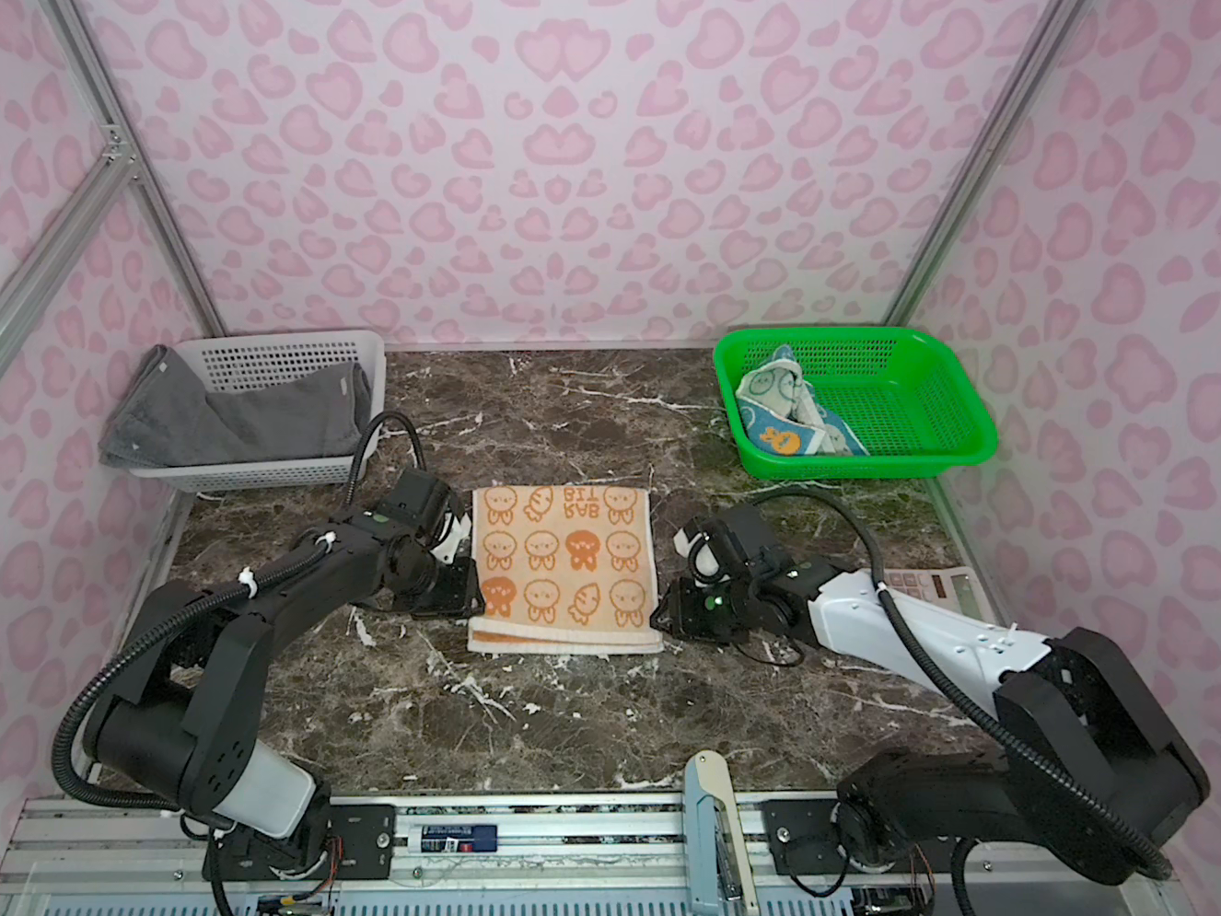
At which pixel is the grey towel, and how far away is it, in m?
(161, 417), 0.977 m
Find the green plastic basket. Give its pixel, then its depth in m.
(916, 411), 1.123 m
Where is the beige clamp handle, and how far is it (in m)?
(707, 780), 0.756 m
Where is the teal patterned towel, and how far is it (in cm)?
(781, 414), 106.2 cm
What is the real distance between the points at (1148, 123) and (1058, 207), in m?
0.13
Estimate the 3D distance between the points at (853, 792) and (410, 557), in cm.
48.7
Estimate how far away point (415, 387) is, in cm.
118.2
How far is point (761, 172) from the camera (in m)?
1.01
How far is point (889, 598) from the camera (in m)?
0.56
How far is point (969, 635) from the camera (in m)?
0.51
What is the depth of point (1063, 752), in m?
0.42
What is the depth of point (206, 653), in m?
0.49
